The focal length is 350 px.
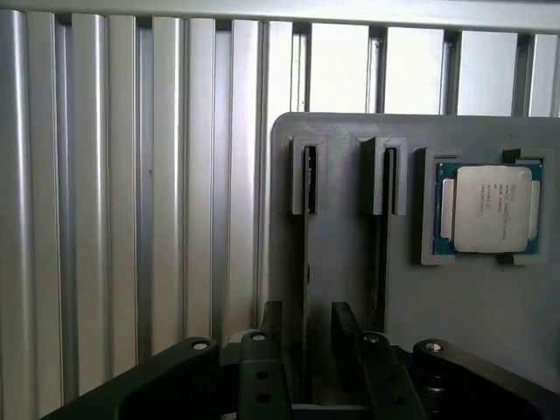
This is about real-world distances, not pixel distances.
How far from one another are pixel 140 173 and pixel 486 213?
0.571 ft

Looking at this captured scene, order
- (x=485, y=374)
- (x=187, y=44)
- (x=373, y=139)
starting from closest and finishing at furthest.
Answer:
1. (x=485, y=374)
2. (x=373, y=139)
3. (x=187, y=44)

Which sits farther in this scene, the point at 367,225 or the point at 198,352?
the point at 367,225

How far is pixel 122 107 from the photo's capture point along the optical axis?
0.176 metres

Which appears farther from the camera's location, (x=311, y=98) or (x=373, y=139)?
(x=311, y=98)

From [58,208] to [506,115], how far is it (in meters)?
0.238

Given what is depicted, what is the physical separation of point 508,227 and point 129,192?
191mm

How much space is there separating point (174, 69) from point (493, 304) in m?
0.208

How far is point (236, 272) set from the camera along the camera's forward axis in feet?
0.602

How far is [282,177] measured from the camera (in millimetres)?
177

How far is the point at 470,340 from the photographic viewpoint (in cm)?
18.3

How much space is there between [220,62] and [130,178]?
76 millimetres

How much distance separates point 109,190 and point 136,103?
1.86 inches

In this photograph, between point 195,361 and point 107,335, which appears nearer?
point 195,361

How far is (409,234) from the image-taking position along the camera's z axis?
17.7cm

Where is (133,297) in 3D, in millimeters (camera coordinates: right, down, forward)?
(-78, 44, 183)

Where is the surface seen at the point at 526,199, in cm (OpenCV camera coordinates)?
(12.0, -0.7, 16.5)

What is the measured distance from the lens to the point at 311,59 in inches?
7.00

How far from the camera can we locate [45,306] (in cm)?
18.1

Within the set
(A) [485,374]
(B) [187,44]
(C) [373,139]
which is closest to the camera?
(A) [485,374]

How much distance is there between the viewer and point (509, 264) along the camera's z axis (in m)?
0.181

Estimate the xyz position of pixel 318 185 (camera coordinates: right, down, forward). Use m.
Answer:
(0.018, -0.013, 0.155)

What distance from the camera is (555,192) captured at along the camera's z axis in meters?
0.178
